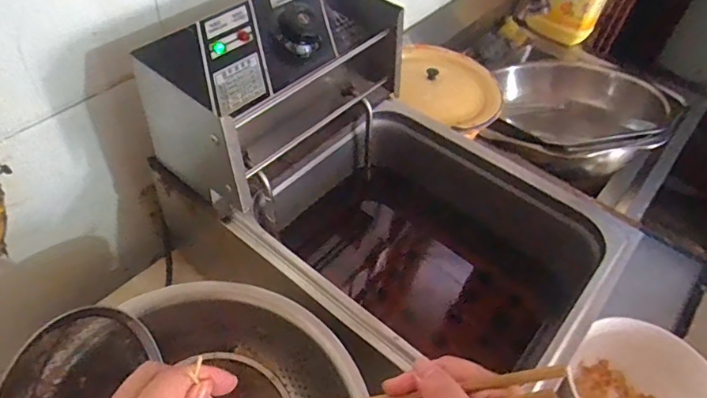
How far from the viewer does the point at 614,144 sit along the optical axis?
86.6cm

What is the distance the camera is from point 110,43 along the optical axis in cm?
47.3

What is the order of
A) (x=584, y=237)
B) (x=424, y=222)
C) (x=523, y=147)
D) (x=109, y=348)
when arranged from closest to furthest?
(x=109, y=348) → (x=584, y=237) → (x=424, y=222) → (x=523, y=147)

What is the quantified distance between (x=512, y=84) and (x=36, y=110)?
0.873 m

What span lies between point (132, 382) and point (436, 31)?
1249 millimetres

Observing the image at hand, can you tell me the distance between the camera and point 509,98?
105.4 centimetres

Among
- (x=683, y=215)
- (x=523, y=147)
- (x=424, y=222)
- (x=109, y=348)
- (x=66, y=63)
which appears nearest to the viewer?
(x=109, y=348)

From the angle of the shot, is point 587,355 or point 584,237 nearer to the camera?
point 584,237

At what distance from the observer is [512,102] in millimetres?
1059

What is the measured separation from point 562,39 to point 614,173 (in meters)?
0.429

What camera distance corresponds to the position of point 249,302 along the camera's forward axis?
0.434m

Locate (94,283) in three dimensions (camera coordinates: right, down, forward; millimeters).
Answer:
(-341, 112, 633)

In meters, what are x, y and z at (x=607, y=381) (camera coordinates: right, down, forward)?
(0.280, 0.203, 0.565)

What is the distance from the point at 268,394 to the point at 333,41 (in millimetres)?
360

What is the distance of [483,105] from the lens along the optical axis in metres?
0.762

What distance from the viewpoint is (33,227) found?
1.686ft

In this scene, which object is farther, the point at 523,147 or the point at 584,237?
the point at 523,147

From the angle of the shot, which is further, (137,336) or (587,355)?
(587,355)

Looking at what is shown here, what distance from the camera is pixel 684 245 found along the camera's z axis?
1.368 m

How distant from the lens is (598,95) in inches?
39.58

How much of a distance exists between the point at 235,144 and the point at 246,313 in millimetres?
154

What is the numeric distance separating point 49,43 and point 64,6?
0.116ft

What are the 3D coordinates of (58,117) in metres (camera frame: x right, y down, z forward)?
(-0.287, -0.080, 0.469)
